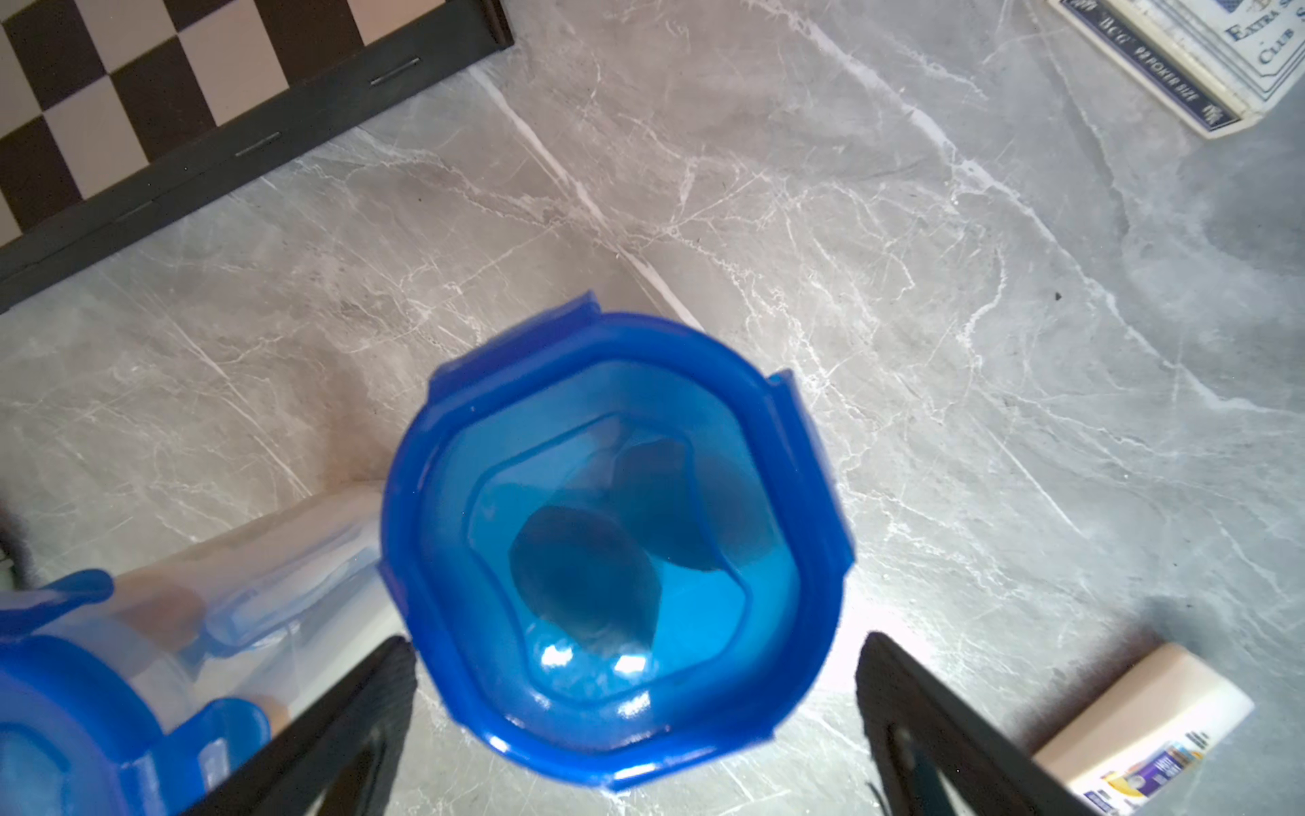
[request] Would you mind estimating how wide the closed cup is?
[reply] 83 mm, roughly.
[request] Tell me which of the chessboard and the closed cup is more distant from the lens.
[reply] The chessboard.
